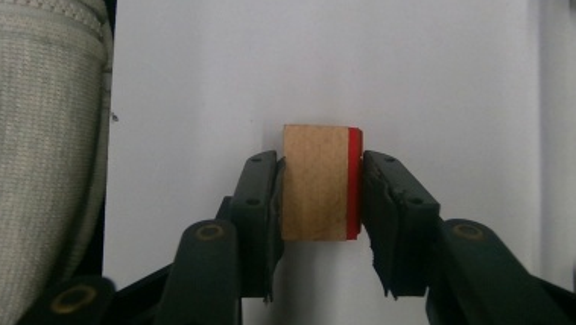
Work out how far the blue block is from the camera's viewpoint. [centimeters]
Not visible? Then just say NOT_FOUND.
NOT_FOUND
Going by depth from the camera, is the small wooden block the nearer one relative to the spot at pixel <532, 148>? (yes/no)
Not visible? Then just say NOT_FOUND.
yes
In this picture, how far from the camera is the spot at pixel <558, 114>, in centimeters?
11.8 cm
